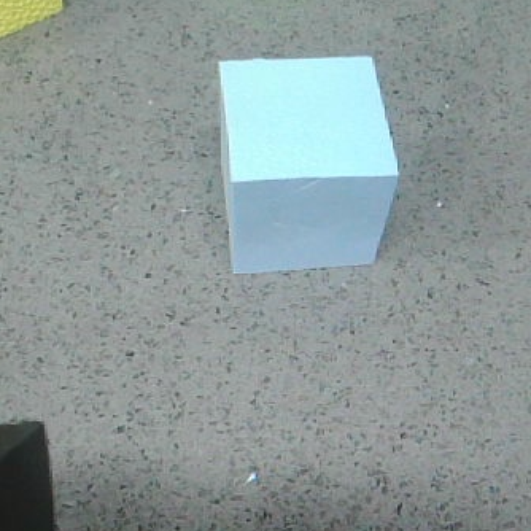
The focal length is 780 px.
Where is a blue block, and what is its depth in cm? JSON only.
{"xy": [309, 158], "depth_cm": 27.7}
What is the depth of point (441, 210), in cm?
34.7
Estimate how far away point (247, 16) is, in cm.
39.8
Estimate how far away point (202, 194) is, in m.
0.339
